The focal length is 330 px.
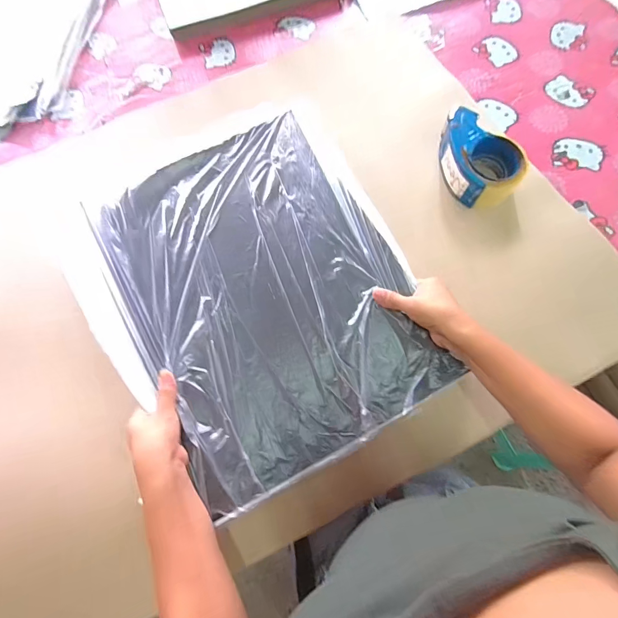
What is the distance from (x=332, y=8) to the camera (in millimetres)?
730

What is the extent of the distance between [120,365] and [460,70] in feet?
2.630

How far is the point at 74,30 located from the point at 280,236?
2.268 feet

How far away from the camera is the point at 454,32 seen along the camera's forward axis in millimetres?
679

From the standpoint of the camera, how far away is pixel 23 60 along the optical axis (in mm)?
651

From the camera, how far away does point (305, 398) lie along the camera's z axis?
1.353 ft

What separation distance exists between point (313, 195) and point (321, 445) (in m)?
0.358

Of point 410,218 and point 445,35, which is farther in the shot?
point 445,35

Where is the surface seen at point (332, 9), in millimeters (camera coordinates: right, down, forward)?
(53, -664, 732)

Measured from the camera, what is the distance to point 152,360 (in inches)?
16.82

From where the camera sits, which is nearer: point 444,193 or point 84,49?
point 444,193

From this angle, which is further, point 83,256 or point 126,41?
point 126,41

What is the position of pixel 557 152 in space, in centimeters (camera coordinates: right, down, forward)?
(43.9, -27.7, 58.3)

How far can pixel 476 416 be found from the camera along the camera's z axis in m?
0.451

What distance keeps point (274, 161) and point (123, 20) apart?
562mm

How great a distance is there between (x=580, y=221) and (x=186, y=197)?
24.56 inches

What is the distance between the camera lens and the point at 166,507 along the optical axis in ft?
1.079

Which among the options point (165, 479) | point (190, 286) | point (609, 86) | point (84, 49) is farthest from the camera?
point (84, 49)

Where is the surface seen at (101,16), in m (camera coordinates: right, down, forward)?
(-0.460, -0.647, 0.729)

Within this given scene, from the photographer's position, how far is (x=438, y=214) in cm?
52.8

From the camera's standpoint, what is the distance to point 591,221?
0.526 meters

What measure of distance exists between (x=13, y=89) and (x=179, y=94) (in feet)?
1.026

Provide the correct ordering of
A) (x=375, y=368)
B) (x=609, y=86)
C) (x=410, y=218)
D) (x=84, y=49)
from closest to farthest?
(x=375, y=368) → (x=410, y=218) → (x=609, y=86) → (x=84, y=49)
